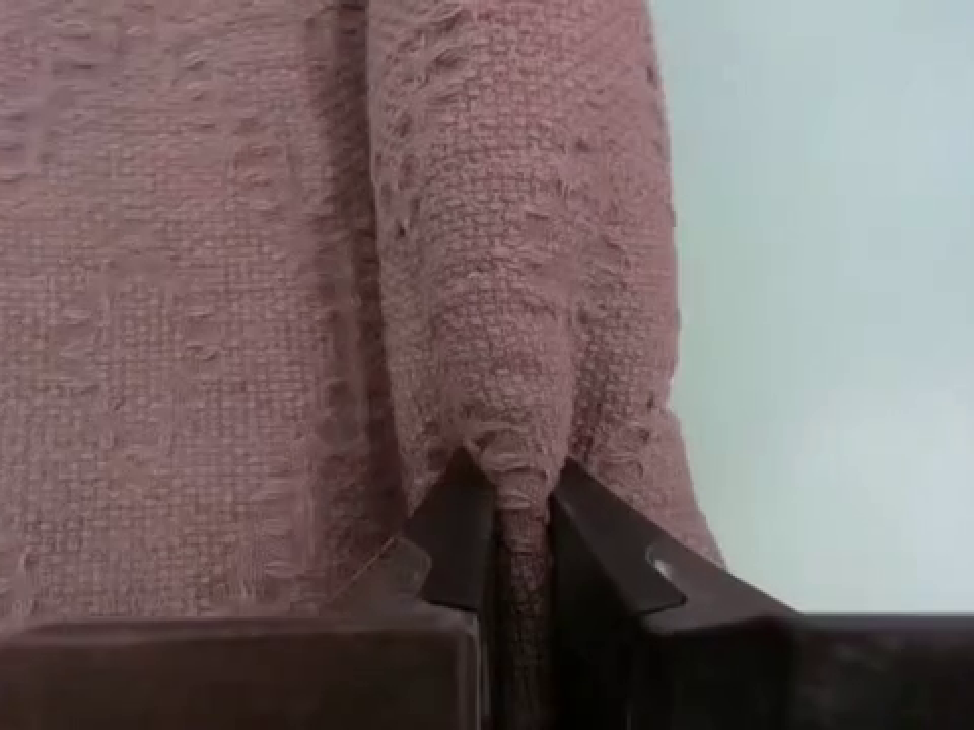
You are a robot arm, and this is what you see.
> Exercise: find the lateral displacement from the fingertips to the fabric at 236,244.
Estimate: 5.1 cm to the left.
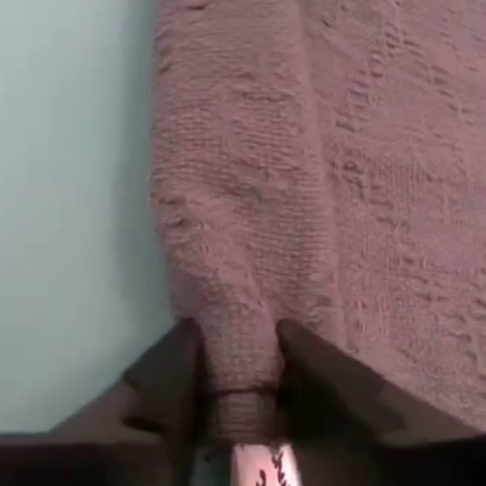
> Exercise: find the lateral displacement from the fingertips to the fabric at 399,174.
Estimate: 5.6 cm to the right.
